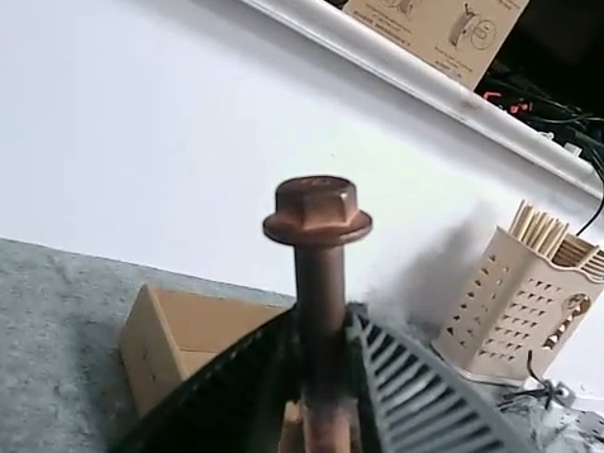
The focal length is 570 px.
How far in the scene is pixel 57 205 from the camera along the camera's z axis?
470mm

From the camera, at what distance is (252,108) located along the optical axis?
1.625ft

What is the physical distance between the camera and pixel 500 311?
2.053 feet

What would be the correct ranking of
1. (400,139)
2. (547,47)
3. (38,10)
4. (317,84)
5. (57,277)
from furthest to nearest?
(547,47), (400,139), (317,84), (57,277), (38,10)

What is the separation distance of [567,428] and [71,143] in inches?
22.16

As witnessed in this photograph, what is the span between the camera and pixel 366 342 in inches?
4.39

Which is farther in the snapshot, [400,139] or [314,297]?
[400,139]

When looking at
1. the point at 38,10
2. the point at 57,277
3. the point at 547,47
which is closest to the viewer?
the point at 38,10

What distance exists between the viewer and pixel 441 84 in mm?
548

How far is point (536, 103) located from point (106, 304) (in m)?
0.622

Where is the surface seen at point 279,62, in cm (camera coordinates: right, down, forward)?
(-1.9, -13.8, 48.5)

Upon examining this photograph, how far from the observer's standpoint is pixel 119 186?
19.00 inches

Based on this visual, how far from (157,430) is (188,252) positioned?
452 millimetres

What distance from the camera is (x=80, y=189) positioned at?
47.1cm

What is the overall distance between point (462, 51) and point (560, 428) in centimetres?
41.3

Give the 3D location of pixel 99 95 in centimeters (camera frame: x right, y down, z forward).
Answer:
(-15.1, -9.8, 44.1)

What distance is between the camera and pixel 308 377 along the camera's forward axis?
122 millimetres

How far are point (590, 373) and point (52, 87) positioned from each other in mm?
969

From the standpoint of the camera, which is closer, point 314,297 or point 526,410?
point 314,297

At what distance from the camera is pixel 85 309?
1.393 feet

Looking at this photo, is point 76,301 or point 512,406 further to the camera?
point 512,406

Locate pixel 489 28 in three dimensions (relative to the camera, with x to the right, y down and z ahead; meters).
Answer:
(0.195, -0.206, 0.590)

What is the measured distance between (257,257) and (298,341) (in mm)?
454
